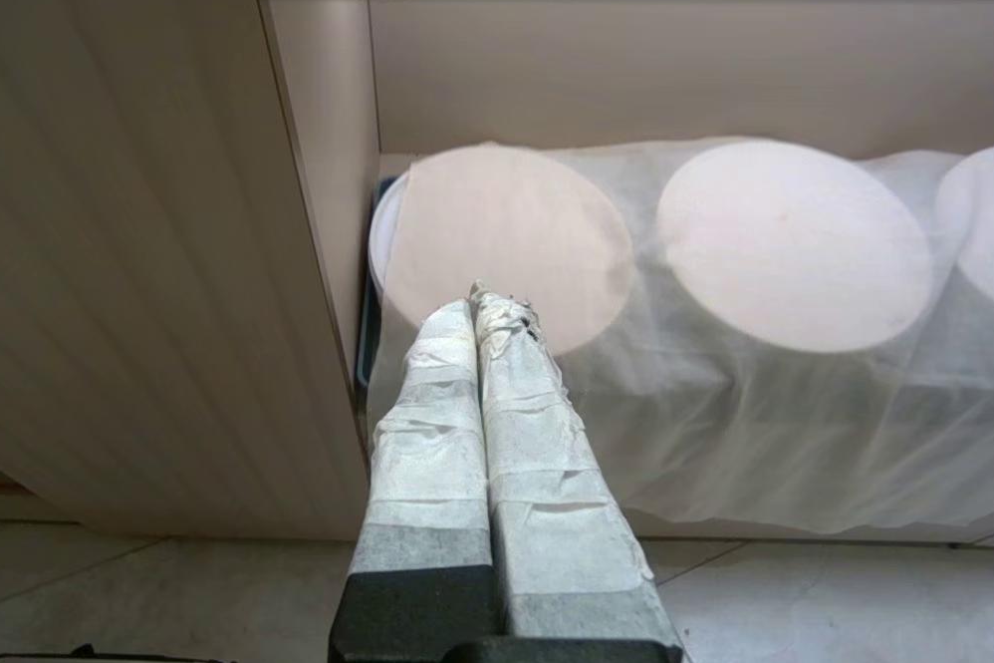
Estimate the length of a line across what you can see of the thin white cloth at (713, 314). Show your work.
True size ≈ 42.6 cm
Edge pixels: (711, 519), (715, 138)
Size in the image = √((715 - 711)² + (519 - 138)²) = 381 px
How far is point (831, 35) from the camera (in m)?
0.574
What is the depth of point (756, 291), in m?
0.553
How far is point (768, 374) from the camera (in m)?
0.542
